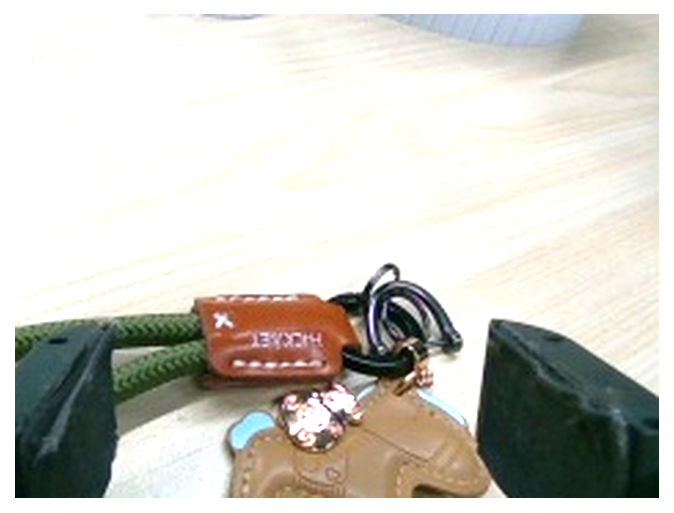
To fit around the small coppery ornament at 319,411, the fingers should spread 0.018m.
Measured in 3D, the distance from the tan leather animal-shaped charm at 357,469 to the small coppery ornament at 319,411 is 0.015m.
